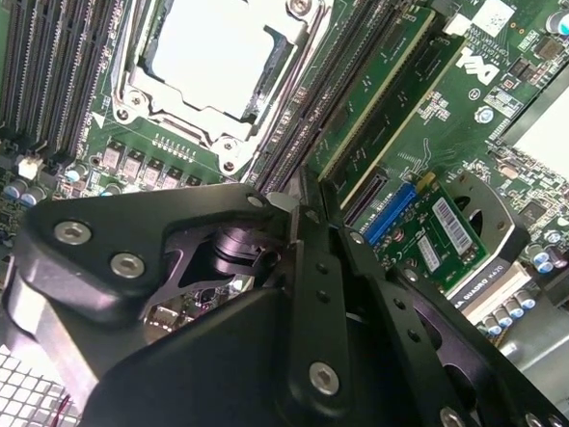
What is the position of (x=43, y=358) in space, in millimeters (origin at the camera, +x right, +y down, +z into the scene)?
(-47, 28, 74)

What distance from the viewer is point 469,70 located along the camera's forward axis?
6.54 inches

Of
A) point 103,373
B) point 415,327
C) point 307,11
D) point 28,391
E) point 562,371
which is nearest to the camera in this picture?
point 103,373

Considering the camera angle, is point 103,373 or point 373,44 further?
point 373,44

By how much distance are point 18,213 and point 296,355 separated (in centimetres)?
21.5

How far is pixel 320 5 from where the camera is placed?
0.497 ft

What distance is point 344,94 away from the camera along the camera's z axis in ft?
0.56

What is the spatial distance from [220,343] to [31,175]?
16.1cm

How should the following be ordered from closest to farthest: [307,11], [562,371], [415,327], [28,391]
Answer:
1. [415,327]
2. [307,11]
3. [28,391]
4. [562,371]

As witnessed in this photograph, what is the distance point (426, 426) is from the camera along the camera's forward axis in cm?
6.5

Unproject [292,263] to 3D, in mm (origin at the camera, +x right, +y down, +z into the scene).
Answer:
(2, 13, 99)

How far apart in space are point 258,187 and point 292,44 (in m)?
0.07

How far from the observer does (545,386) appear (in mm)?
216

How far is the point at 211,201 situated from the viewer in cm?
10.6

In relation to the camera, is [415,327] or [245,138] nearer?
[415,327]

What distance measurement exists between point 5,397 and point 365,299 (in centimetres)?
17.7

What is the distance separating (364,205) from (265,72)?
8.2 centimetres

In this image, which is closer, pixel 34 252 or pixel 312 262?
pixel 34 252

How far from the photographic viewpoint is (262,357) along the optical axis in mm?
72

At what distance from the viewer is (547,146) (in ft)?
0.57

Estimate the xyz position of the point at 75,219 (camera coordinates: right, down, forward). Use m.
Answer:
(-0.042, 0.001, 0.076)

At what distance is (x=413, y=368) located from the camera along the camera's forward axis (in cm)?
7.8
